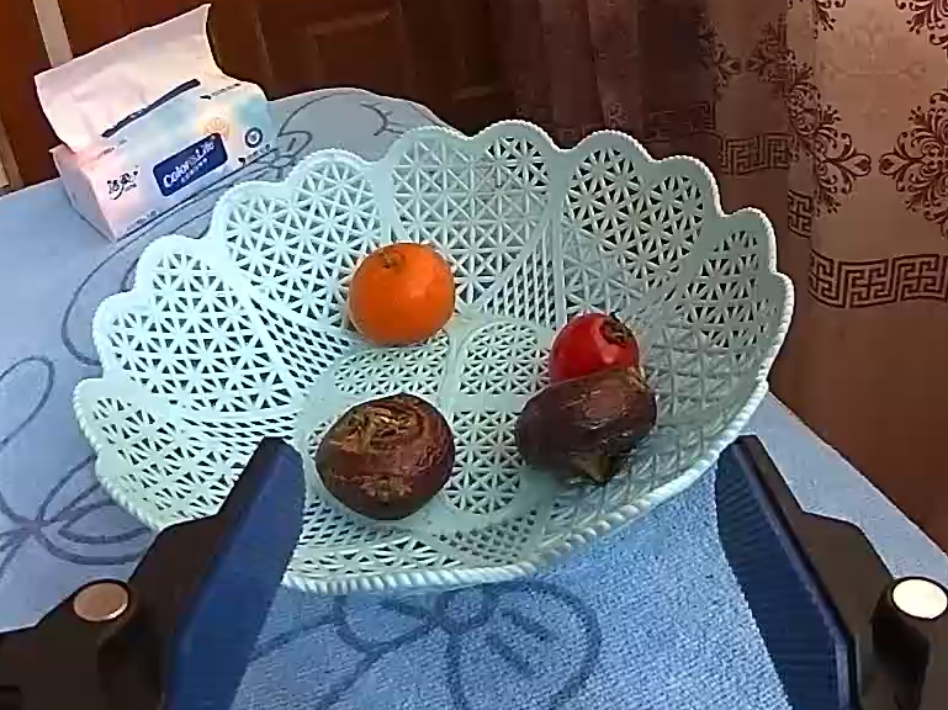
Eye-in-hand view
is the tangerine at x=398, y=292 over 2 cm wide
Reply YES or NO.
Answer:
YES
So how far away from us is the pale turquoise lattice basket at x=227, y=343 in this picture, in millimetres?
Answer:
Close to 263 mm.
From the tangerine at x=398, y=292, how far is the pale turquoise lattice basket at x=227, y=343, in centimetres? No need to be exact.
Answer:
Just about 7 cm.
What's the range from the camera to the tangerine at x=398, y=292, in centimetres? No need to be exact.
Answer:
The tangerine at x=398, y=292 sits about 27 cm away.
